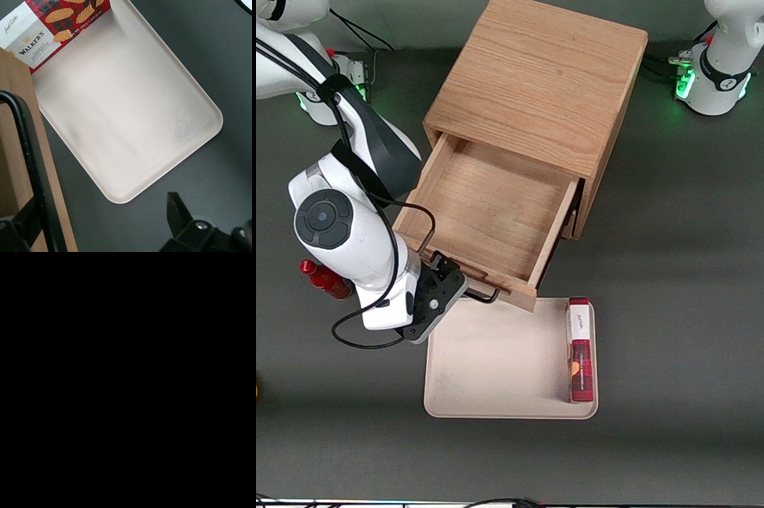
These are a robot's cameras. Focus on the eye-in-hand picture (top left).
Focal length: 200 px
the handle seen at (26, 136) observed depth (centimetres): 12.3
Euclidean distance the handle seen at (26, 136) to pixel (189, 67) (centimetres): 34.5
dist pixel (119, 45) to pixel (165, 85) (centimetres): 11.9
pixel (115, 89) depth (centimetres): 39.4
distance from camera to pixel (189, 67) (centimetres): 39.0
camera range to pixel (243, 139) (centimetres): 38.5
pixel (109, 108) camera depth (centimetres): 39.4
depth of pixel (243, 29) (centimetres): 38.6
